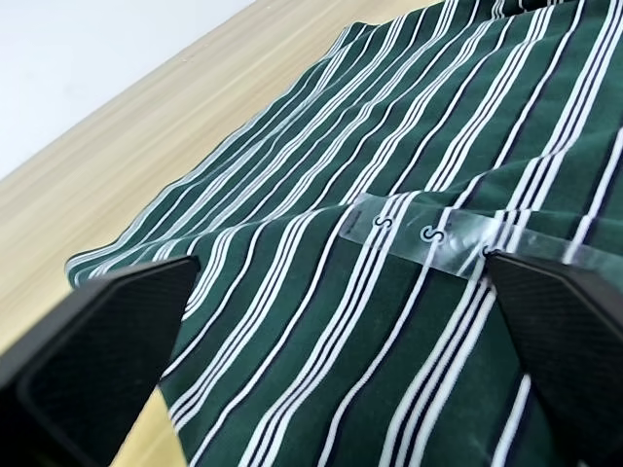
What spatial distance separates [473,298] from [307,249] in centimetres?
7.1

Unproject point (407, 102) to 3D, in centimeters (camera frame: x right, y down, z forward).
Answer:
(6.2, -10.2, 20.4)

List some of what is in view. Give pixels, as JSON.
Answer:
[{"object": "clear size sticker", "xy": [428, 234]}]

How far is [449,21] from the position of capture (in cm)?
25.4

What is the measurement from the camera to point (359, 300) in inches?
4.57

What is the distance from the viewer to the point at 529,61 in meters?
0.17

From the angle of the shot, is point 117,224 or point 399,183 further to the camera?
point 117,224

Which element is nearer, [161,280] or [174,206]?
[161,280]

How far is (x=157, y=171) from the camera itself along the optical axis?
303mm

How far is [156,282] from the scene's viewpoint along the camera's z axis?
73 mm

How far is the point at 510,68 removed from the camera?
0.568 feet

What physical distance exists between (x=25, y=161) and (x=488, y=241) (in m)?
0.70

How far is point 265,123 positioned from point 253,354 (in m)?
0.24

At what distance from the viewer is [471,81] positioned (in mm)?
184

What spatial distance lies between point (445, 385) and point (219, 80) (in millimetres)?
465

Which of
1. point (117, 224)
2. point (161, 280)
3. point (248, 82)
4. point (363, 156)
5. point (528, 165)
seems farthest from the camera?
point (248, 82)

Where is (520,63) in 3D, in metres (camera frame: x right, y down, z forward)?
(0.118, -0.109, 0.172)

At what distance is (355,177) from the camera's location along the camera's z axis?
6.94 inches
